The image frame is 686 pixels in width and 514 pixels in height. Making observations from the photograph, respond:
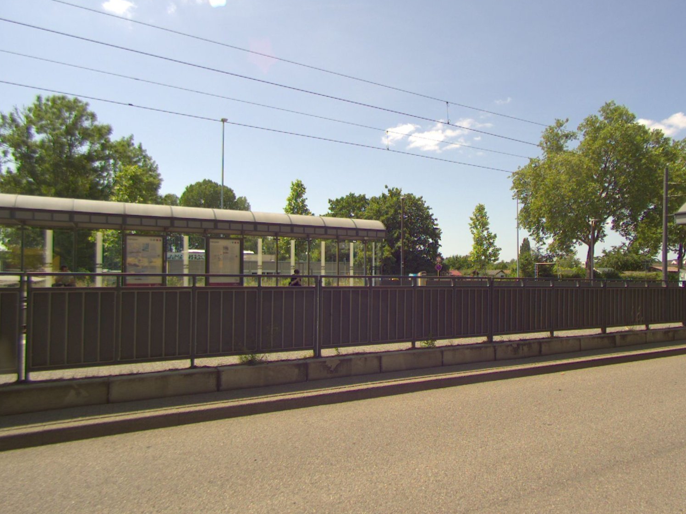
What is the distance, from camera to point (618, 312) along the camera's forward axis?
27.2 feet

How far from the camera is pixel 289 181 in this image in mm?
37131

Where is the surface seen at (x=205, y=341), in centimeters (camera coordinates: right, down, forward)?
(-144, 85, 481)

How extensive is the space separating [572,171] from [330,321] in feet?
144

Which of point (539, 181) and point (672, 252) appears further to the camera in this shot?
point (672, 252)

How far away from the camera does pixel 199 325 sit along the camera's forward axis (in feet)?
15.8

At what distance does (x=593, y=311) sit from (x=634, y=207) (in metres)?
42.9

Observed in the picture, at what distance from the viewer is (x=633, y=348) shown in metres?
7.93

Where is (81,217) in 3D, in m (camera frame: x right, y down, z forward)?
(-7.79, -1.14, 13.95)

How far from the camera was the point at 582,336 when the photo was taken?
7652mm

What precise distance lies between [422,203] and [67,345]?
72564mm

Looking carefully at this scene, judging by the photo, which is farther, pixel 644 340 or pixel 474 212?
pixel 474 212

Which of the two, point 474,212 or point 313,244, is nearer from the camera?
point 313,244

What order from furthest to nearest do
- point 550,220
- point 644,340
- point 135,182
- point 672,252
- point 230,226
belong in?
point 672,252
point 550,220
point 135,182
point 230,226
point 644,340

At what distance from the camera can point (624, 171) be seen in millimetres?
43172

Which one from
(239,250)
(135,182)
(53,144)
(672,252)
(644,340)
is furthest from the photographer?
(672,252)

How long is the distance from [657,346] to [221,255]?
46.6ft

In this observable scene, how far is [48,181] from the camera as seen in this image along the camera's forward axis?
1610 inches

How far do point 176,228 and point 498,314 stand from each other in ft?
43.3

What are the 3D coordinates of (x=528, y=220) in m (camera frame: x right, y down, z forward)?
(21.60, -4.07, 51.57)

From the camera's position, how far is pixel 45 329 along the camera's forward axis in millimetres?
4224

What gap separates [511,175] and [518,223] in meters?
5.45

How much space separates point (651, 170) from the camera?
44678 millimetres
